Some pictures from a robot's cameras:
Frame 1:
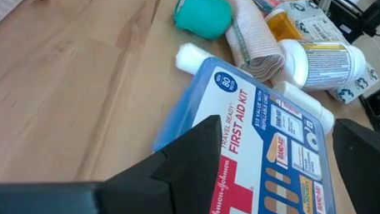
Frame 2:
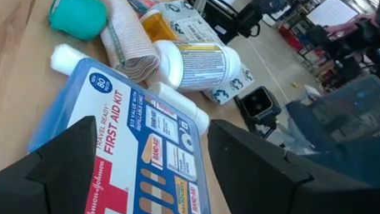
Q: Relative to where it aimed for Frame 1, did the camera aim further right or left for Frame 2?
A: right
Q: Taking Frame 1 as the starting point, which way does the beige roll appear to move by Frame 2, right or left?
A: left
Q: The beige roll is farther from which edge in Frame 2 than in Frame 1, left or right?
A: right
